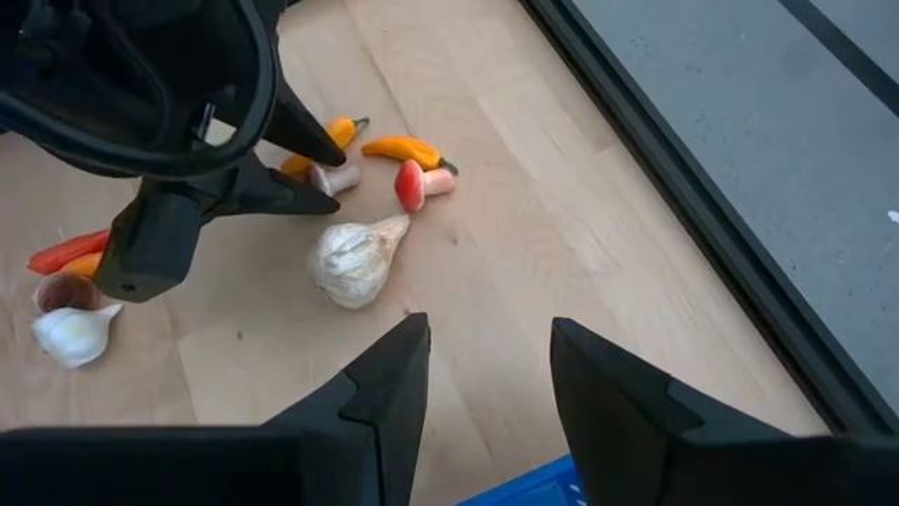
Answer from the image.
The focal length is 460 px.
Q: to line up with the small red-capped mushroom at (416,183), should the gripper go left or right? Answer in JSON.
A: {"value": "left"}
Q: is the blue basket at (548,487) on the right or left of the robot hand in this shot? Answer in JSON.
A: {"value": "right"}
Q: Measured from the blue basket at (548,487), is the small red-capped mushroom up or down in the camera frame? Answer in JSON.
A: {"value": "up"}
